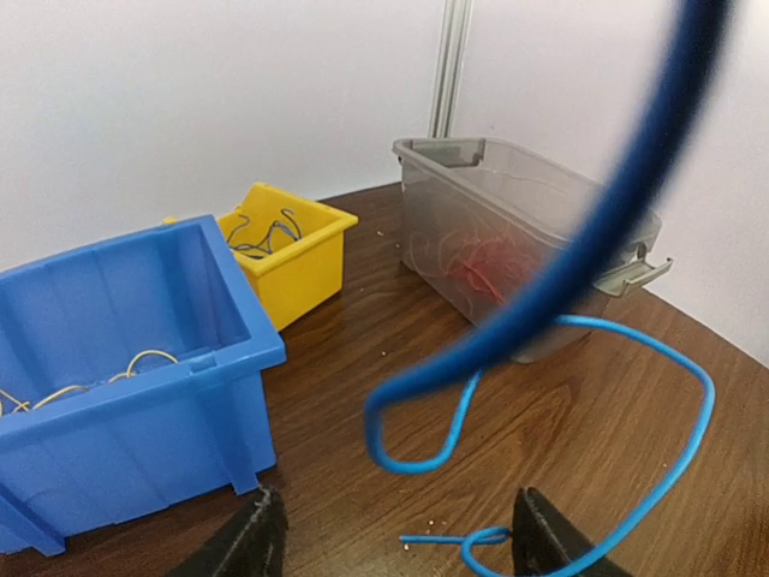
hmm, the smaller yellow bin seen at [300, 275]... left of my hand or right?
left
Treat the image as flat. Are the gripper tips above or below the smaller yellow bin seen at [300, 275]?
below
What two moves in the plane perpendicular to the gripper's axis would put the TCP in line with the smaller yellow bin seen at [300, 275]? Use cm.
left 8.1cm and down 3.0cm
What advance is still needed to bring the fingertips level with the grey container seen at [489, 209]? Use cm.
around 22.5cm
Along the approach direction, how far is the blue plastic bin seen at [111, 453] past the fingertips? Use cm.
around 4.3cm
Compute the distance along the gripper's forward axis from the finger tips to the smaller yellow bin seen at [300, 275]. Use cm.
around 24.5cm
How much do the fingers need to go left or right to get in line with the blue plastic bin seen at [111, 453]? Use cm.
left 13.6cm
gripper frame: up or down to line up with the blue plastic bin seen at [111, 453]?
down
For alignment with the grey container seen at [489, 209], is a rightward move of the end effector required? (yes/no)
yes
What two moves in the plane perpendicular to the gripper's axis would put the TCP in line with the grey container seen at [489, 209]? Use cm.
right 6.6cm and up 3.0cm
